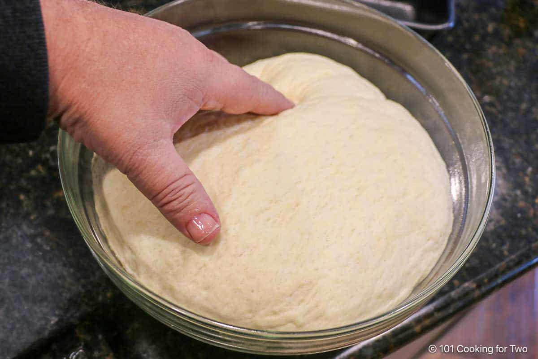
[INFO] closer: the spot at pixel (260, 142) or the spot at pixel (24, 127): The spot at pixel (24, 127).
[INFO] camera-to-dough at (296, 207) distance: 14.0 inches.
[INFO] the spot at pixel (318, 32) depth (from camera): 18.6 inches.
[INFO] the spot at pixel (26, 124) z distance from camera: 11.9 inches.
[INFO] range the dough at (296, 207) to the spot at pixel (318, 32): 6.8 inches.
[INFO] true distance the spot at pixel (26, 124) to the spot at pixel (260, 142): 5.4 inches.
